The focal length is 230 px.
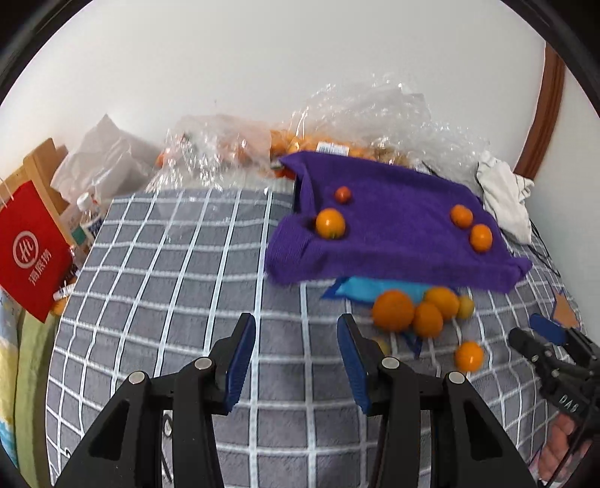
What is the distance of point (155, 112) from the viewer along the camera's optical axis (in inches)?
14.57

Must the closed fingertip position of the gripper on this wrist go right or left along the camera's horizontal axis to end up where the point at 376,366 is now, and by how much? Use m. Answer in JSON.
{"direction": "right", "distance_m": 0.029}

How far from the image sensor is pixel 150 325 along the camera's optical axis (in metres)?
0.18

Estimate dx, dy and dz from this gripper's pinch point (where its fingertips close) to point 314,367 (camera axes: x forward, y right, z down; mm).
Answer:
(41, 15, 51)

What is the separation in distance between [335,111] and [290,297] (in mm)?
358

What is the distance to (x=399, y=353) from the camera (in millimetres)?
183

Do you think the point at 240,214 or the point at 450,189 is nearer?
the point at 240,214

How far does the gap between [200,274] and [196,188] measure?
0.470 feet

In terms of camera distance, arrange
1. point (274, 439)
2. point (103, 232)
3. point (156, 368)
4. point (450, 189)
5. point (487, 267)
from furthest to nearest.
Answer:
point (450, 189) → point (103, 232) → point (487, 267) → point (156, 368) → point (274, 439)

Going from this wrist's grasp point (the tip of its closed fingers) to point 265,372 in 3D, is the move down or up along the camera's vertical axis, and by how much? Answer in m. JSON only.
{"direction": "down", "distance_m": 0.053}

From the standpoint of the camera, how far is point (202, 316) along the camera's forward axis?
0.631 feet

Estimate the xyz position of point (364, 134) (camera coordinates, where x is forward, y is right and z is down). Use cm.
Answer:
(38.8, 13.3, -24.6)

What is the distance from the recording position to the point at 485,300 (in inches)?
8.71

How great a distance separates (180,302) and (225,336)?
0.06 m

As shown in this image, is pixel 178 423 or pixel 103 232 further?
pixel 103 232

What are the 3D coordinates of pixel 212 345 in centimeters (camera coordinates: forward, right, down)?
(17.6, -7.1, 7.1)

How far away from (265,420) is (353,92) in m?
0.50

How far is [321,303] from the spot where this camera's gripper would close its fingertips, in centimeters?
8.6

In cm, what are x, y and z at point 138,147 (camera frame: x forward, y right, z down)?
(42.8, -39.7, -28.5)

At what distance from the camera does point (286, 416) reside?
0.14 m

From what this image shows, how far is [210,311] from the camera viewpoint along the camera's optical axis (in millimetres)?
196

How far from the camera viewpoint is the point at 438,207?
33.2 centimetres

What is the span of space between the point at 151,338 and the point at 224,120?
0.33m

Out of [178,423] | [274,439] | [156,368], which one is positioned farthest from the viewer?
[156,368]

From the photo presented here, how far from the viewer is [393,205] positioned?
31.6 cm

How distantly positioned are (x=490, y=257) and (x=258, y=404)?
364 mm

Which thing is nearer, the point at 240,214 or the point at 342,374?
the point at 342,374
